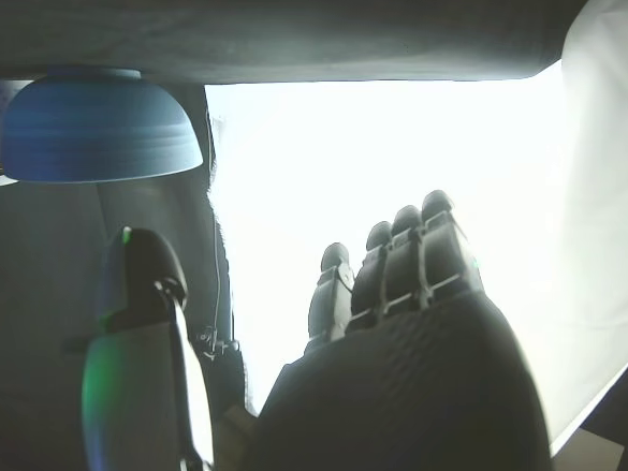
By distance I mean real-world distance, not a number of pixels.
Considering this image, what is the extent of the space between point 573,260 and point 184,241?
25.01 inches

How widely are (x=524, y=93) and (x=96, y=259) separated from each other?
81.2cm

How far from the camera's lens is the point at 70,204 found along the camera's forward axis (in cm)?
70.3

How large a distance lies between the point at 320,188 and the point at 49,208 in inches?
23.29

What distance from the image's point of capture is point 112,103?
228 mm

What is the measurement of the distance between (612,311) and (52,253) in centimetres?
90.0

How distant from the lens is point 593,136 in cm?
22.5

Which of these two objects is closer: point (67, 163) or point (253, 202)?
point (67, 163)

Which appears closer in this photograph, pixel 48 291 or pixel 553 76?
pixel 553 76

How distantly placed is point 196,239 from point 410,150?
47.0 cm

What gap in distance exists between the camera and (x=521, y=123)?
269mm

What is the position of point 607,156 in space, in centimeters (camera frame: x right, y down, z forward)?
(20.7, -5.6, 22.2)

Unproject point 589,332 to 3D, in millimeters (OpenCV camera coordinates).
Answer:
(236, 83, 272)

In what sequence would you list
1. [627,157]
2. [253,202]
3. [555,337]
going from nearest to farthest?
1. [627,157]
2. [555,337]
3. [253,202]

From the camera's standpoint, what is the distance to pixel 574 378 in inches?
12.00

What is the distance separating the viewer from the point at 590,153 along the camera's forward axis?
229mm

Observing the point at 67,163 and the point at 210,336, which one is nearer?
the point at 67,163

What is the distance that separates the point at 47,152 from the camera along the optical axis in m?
0.218

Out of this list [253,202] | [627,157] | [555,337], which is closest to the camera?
[627,157]

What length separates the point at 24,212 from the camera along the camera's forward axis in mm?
674

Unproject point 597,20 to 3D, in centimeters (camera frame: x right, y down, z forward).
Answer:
(18.1, -13.7, 19.8)

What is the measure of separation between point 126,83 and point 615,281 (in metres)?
0.397

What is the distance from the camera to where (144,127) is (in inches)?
9.18
